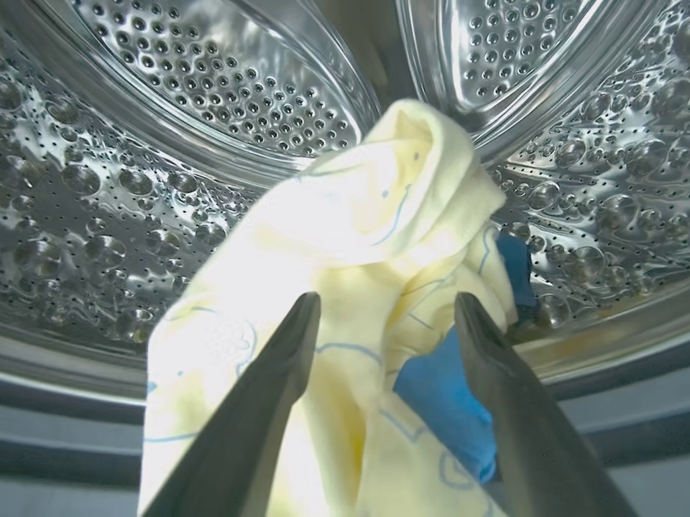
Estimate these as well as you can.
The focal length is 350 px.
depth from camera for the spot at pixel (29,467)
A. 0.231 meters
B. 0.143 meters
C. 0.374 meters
B.
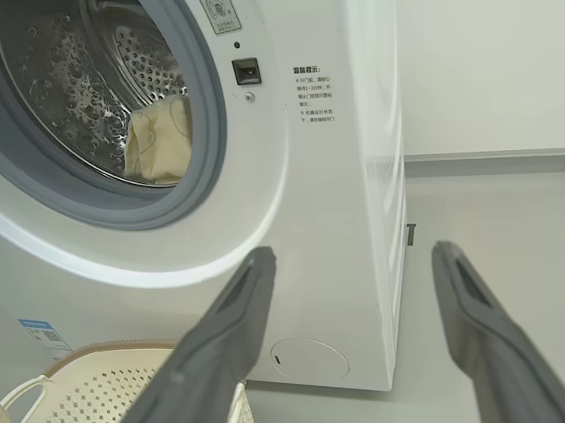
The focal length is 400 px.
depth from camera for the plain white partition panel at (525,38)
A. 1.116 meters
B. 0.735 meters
B.
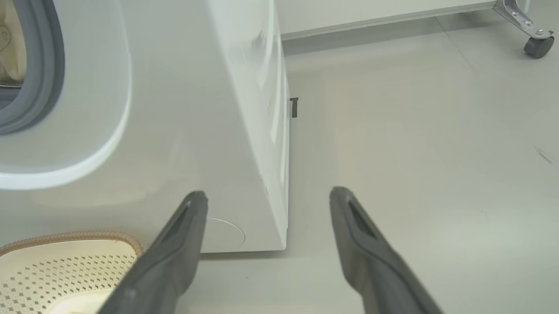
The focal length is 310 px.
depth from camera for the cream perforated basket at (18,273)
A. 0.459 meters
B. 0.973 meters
A.
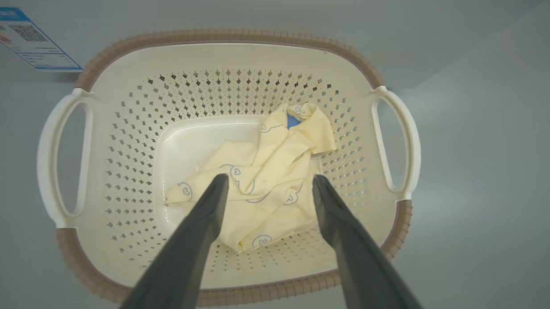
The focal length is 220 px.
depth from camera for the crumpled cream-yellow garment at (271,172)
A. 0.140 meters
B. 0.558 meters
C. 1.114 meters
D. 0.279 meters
D.
